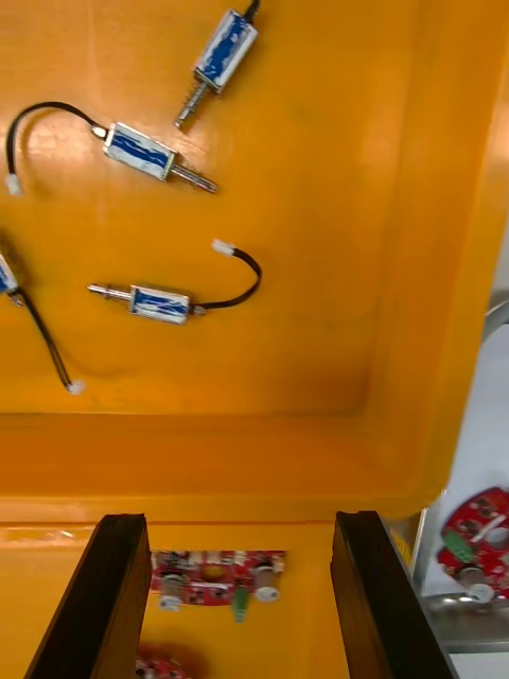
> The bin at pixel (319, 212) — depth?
about 21.7 cm
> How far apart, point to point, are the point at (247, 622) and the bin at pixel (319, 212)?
about 29.5 cm
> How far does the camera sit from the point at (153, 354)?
about 23.7 cm
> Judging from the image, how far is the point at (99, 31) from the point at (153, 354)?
about 15.8 cm
